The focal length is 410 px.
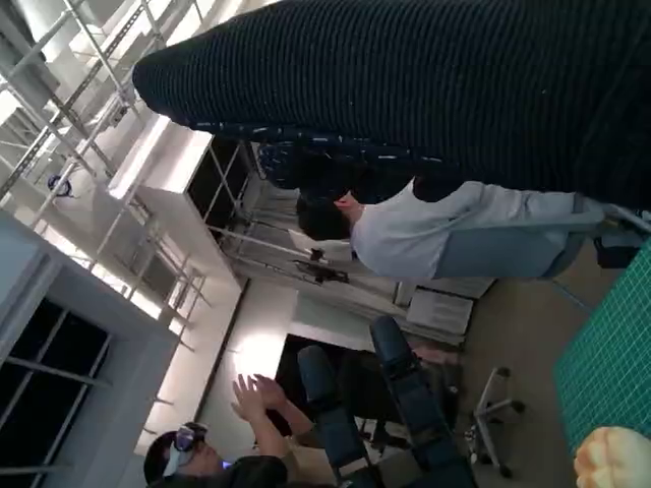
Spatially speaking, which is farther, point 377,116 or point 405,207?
point 405,207

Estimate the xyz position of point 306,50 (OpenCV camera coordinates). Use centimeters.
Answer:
(-0.3, -3.3, 7.0)

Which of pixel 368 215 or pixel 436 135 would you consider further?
pixel 368 215

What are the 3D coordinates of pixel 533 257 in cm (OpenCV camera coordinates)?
(56.6, 4.1, 110.4)

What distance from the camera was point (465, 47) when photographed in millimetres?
63

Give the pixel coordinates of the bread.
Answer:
(612,459)

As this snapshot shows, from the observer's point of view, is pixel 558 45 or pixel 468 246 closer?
pixel 558 45

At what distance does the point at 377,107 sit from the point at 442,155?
14mm

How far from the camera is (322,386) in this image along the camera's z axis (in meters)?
0.197

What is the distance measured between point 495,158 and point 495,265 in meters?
1.181

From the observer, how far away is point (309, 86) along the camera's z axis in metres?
0.072

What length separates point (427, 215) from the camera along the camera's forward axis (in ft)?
3.436

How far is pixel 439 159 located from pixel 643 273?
48.6 cm

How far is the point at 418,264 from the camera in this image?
116.0 cm

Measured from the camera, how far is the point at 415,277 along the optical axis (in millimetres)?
1206

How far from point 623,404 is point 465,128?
46.7 centimetres

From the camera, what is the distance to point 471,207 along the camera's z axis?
1.020 metres

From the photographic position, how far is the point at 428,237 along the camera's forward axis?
109.4 centimetres
